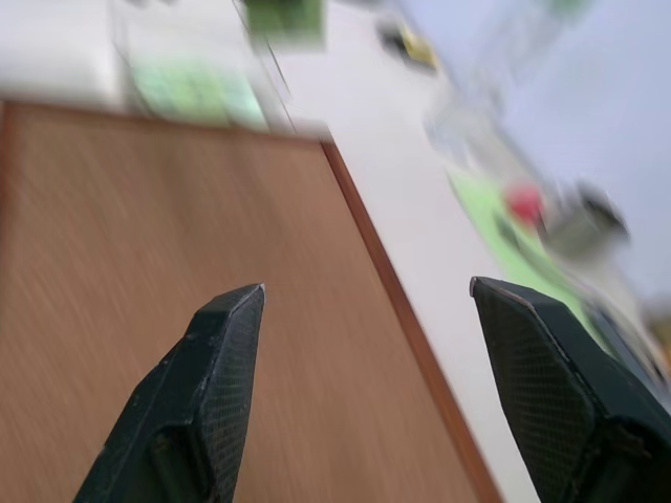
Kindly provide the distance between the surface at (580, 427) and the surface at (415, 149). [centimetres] 51.8
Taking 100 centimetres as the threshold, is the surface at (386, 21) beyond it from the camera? no
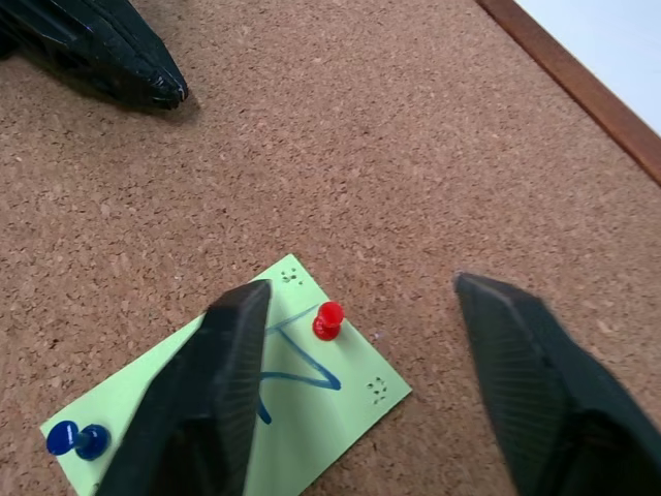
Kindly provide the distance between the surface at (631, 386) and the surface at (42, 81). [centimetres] 22.2
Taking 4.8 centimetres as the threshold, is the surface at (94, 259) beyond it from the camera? yes
